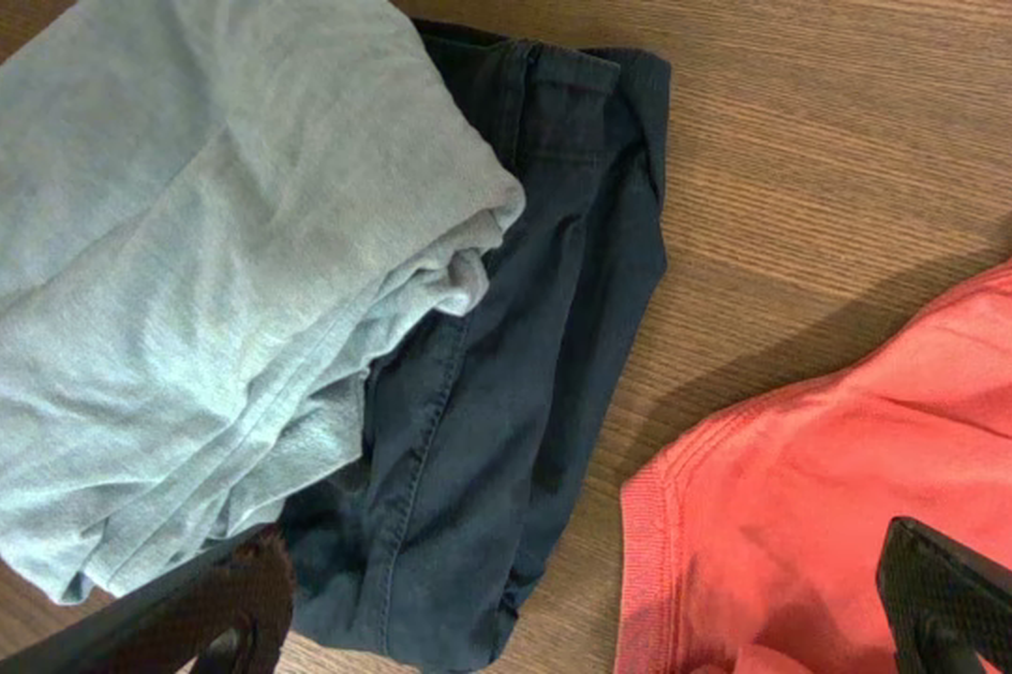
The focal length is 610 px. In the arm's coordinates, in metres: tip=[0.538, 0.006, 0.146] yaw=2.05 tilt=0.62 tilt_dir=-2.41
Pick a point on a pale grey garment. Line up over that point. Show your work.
Pale grey garment: pixel (195, 281)
Going straight down, the gripper lands at: (652, 479)
Gap right in the image: about -0.131 m
Gap up in the image: about 0.061 m
Image right, in the arm's axes = (cos(yaw), sin(yaw)) = (cos(2.05), sin(2.05)) = (-0.461, 0.887)
Image up, in the arm's axes = (-sin(yaw), cos(yaw)) = (-0.887, -0.461)
Move = gap right * image right + gap up * image up = -0.131 * (-0.461, 0.887) + 0.061 * (-0.887, -0.461) = (0.006, -0.144) m
Target = tip + move = (0.538, 0.006) + (0.006, -0.144) = (0.544, -0.138) m
Length of the move = sqrt(0.006^2 + (-0.144)^2) = 0.144 m
Lined up to begin with (within 0.02 m)? 0.144 >= 0.02, so no
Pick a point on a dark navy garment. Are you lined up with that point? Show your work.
Dark navy garment: pixel (495, 375)
Going straight down, the gripper lands at: (652, 479)
Gap right in the image: about -0.053 m
Gap up in the image: about 0.037 m
Image right, in the arm's axes = (cos(yaw), sin(yaw)) = (cos(2.05), sin(2.05)) = (-0.461, 0.887)
Image up, in the arm's axes = (-sin(yaw), cos(yaw)) = (-0.887, -0.461)
Move = gap right * image right + gap up * image up = -0.053 * (-0.461, 0.887) + 0.037 * (-0.887, -0.461) = (-0.008, -0.064) m
Target = tip + move = (0.538, 0.006) + (-0.008, -0.064) = (0.530, -0.058) m
Length of the move = sqrt((-0.008)^2 + (-0.064)^2) = 0.064 m
Lined up (within 0.02 m)? 0.064 >= 0.02, so no
